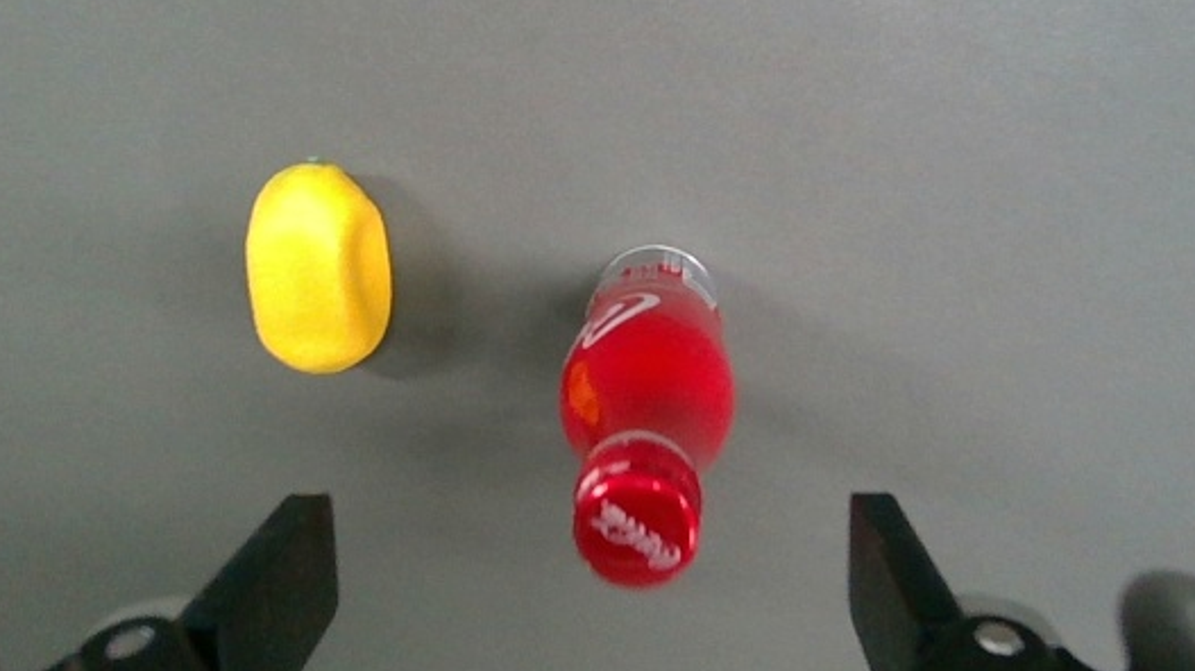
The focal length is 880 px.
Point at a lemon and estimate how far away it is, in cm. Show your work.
Pixel: (320, 282)
Opposite edges: (305, 164), (331, 369)
Size in the image = √((331 − 305)² + (369 − 164)²) = 207 px
Real size ≈ 7.6 cm
Distance = focal length × real size / size in the image = 880 × 7.6 / 207 = 32.3 cm
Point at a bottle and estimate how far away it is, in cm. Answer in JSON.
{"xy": [649, 395], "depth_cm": 21.1}
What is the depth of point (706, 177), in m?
0.345
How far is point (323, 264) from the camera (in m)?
0.308
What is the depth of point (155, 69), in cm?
34.4
